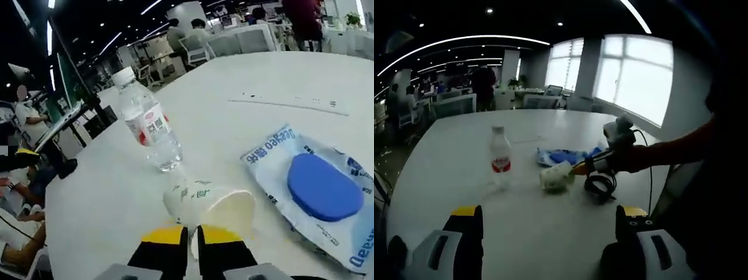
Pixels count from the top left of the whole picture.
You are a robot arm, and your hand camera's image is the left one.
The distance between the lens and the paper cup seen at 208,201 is 0.13 metres.
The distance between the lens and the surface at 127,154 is 0.42 metres.
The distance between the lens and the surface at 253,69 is 0.61 metres.
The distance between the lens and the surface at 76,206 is 0.33 metres.
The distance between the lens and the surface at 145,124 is 0.24 metres.
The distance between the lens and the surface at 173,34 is 2.95 metres.
